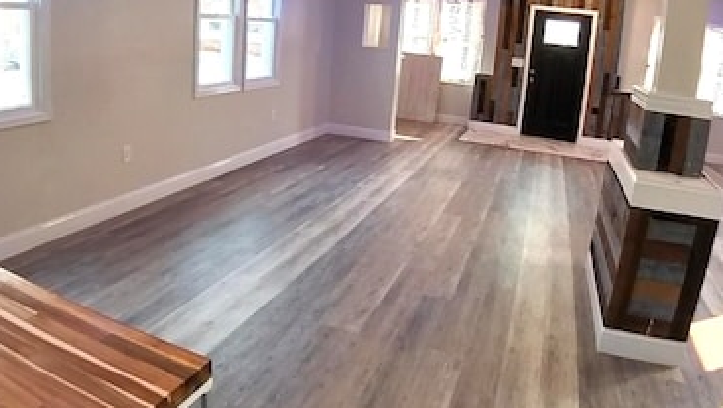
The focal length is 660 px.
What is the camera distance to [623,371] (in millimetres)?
3363

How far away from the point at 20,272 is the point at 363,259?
2110 mm

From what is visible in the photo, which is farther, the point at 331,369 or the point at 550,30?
the point at 550,30

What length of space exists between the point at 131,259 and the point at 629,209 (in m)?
2.82

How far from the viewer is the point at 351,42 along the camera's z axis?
28.2 ft

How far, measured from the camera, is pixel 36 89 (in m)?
3.83

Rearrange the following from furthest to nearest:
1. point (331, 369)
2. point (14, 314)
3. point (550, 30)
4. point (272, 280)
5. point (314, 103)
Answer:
point (550, 30) > point (314, 103) > point (272, 280) > point (331, 369) > point (14, 314)

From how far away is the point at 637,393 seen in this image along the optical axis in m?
3.18

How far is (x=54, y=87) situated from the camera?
155 inches

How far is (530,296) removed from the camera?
413cm

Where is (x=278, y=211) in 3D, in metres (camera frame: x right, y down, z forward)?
(-0.68, 0.06, 5.28)

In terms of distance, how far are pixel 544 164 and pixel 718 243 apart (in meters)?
2.66

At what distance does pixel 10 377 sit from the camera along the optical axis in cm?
106

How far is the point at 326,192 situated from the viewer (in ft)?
19.8

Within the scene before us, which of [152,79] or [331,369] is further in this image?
[152,79]

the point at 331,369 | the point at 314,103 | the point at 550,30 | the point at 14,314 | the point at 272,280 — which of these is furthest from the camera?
the point at 550,30

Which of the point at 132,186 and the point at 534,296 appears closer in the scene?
the point at 534,296

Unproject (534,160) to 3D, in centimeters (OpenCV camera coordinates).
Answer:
(213, -56, 840)

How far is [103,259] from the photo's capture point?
3.94 meters

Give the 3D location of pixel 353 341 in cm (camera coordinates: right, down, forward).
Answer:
(-5, 67, 331)

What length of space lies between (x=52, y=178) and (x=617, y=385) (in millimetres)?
3408

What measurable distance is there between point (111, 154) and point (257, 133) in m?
2.45

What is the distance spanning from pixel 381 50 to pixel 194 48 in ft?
12.1
